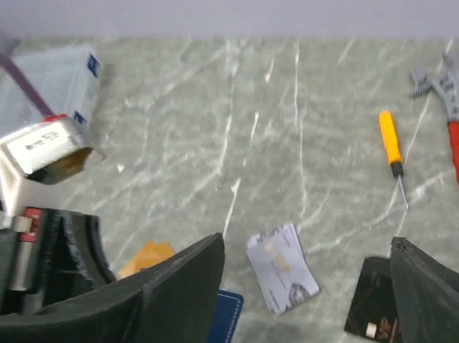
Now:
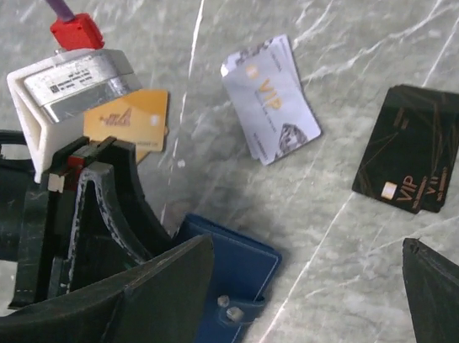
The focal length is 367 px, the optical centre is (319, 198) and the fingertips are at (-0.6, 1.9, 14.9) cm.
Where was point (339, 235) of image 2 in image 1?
out of view
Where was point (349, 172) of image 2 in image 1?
[341, 318]
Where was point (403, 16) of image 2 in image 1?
[370, 212]
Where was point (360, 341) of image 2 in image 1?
out of view
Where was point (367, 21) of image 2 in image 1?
[347, 215]
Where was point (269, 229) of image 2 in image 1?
out of view
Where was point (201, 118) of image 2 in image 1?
[228, 279]
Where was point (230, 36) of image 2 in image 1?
[253, 223]
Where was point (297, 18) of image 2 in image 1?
[300, 212]
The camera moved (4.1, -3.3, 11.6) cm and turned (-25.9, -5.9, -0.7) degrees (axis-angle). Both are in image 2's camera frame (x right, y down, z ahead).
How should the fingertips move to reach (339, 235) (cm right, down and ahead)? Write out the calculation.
In image 1: out of view, so can't triangulate
Depth by eye ~ 28.7 cm
Right of the camera = (x - centre x) * depth / focal length = (339 - 319) * 28.7 / 367 = 1.6 cm
Down from the camera = (y - centre y) * depth / focal length = (235 - 198) * 28.7 / 367 = 2.9 cm
From the fingertips = (right, down, depth) - fingertips = (1.6, 2.9, 28.7) - (-0.6, 1.9, 14.9) = (2.2, 1.0, 13.8) cm
Would closing now pinch that exact spot? no
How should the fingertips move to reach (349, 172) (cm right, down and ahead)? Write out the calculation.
In image 1: (341, 318)
Lens distortion: small
Without the rotation = (341, 318) rotated by (25.9, 5.9, 0.7) degrees = (378, 148)
Disparity in x = 378 - 349 = 29 px
Pixels from centre = 378 - 319 = 59 px
Depth = (focal length * move right - pixels from centre * move ahead) / disparity = (367 * 4.1 - 59 * 11.6) / 29 = (1504.7 - 684.4) / 29 = 820.3 / 29 = 28.3 cm
Right of the camera = (x - centre x) * depth / focal length = (349 - 319) * 28.3 / 367 = 2.3 cm
Down from the camera = (y - centre y) * depth / focal length = (172 - 198) * 28.3 / 367 = -2.0 cm
From the fingertips = (right, down, depth) - fingertips = (2.3, -2.0, 28.3) - (-0.6, 1.9, 14.9) = (2.9, -3.9, 13.4) cm
Would closing now pinch that exact spot? no
